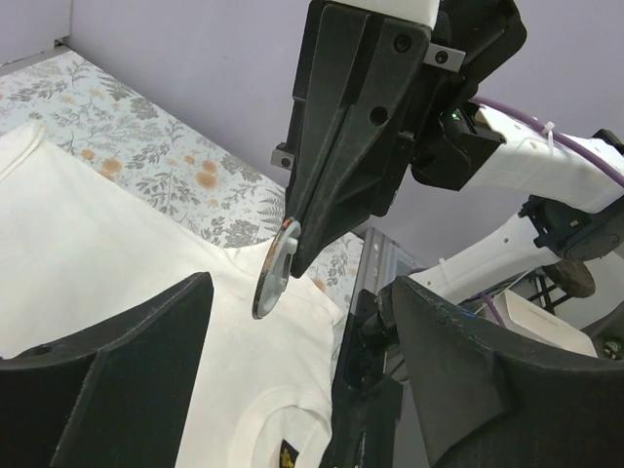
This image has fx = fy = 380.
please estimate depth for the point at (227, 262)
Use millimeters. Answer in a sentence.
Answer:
The camera sees the point at (227, 262) at a depth of 615mm.
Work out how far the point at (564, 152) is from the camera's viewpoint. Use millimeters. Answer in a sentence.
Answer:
The point at (564, 152) has a depth from the camera of 343mm.
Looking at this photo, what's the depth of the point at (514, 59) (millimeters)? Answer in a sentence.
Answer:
As far as I can tell, the point at (514, 59) is 592mm from the camera.
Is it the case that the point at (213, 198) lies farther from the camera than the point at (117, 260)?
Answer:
yep
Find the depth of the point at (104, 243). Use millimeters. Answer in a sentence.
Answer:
Along the camera's viewing axis, the point at (104, 243) is 532mm out.
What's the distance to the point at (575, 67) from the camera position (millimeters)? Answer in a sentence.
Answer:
The camera is separated from the point at (575, 67) by 578mm.
